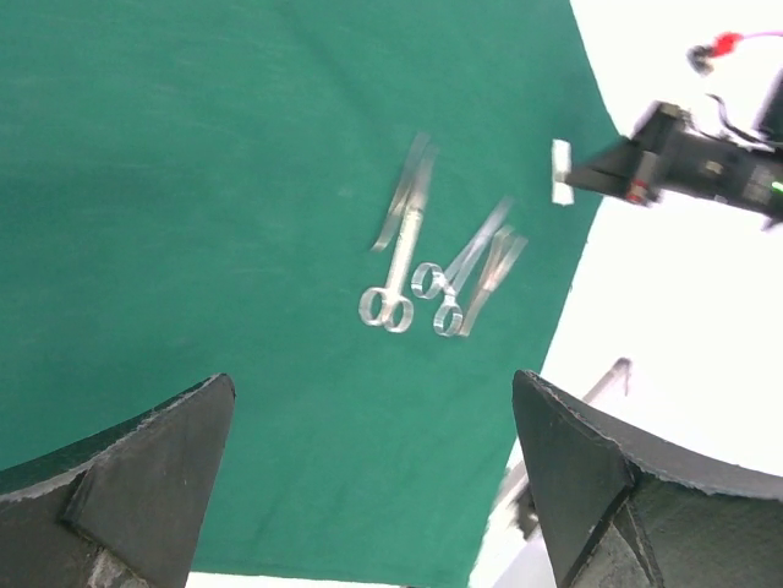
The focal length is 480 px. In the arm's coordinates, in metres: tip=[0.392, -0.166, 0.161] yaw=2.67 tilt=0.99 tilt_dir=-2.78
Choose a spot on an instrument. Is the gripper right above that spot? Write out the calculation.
Instrument: at (449, 281)
Where the gripper would land: (179, 310)
Offset right in the picture ≈ 0.231 m
Offset up in the picture ≈ -0.007 m (measured parallel to the ground, though from here the point appears above the landing spot)
Picture right, in the arm's axes = (cos(yaw), sin(yaw)) = (cos(2.67), sin(2.67)) = (-0.891, 0.454)
Picture up, in the arm's axes = (-sin(yaw), cos(yaw)) = (-0.454, -0.891)
Move = offset right * picture right + offset up * picture up = 0.231 * (-0.891, 0.454) + (-0.007) * (-0.454, -0.891) = (-0.203, 0.111) m
Goal = tip + move = (0.392, -0.166) + (-0.203, 0.111) = (0.189, -0.055) m
Length of the move = sqrt((-0.203)^2 + 0.111^2) = 0.231 m
Lined up (within 0.02 m)? 0.231 >= 0.02, so no
